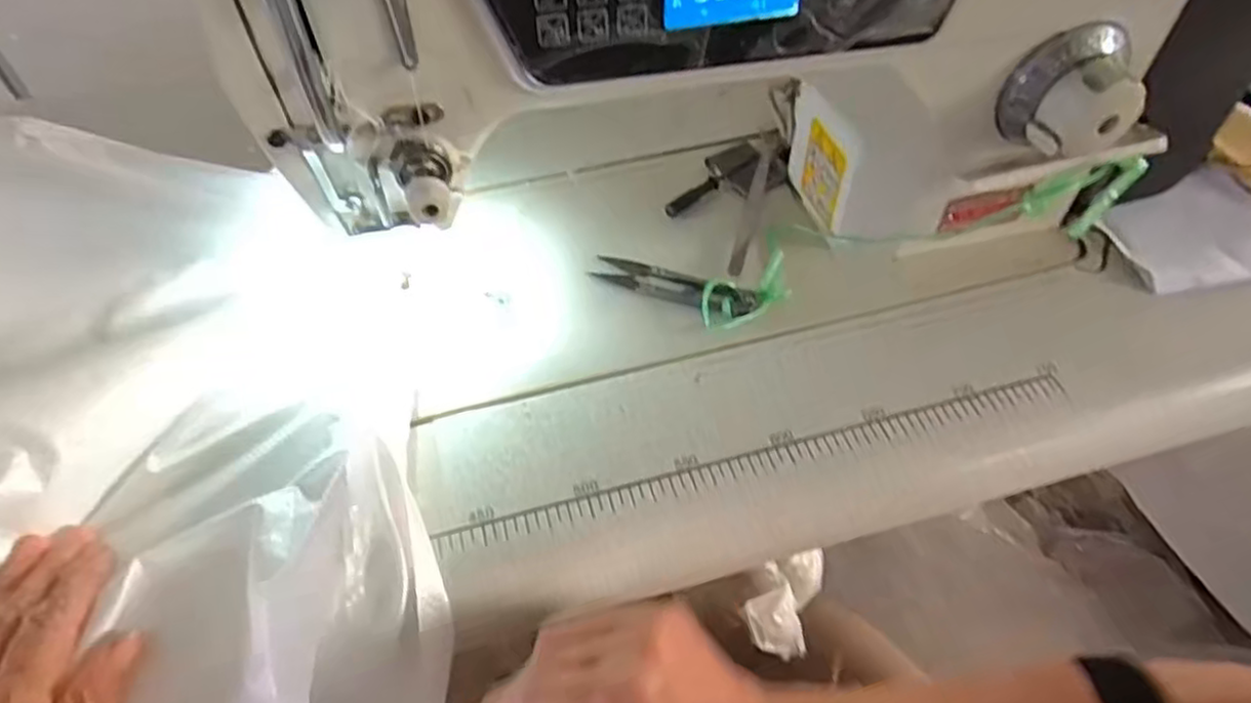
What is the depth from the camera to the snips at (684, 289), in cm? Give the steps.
Edges: (594, 272), (753, 311)
Actual size parallel to the image plane: about 9.6 cm
Apparent size = sqrt((753 - 594)^2 + (311 - 272)^2) = 164 px
Focal length: about 740 px
Depth = focal length * actual size / apparent size = 740 * 9.6 / 164 = 43.3 cm
